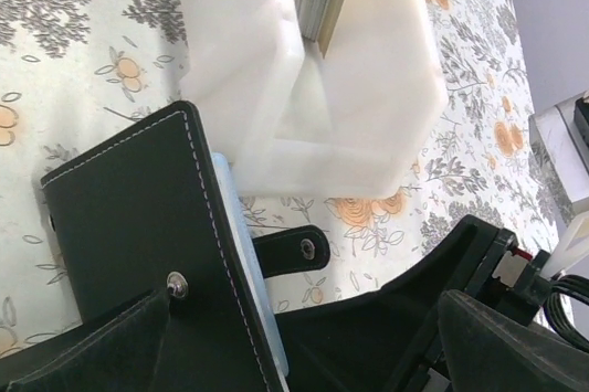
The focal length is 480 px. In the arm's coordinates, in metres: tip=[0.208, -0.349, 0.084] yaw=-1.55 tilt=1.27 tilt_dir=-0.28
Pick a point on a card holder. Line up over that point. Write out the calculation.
Card holder: at (133, 196)
Where the gripper would land: (176, 322)
Offset right in the picture ≈ -0.046 m
Offset up in the picture ≈ 0.032 m
Picture right, in the arm's axes = (cos(yaw), sin(yaw)) = (cos(-1.55), sin(-1.55)) = (0.021, -1.000)
Picture up, in the arm's axes = (-sin(yaw), cos(yaw)) = (1.000, 0.021)
Move = offset right × picture right + offset up × picture up = -0.046 × (0.021, -1.000) + 0.032 × (1.000, 0.021) = (0.031, 0.047) m
Goal = tip + move = (0.208, -0.349) + (0.031, 0.047) = (0.239, -0.302) m
Length of the move = √(0.031² + 0.047²) = 0.056 m
Lined up before the move (within 0.02 m)? 0.056 ≥ 0.02, so no
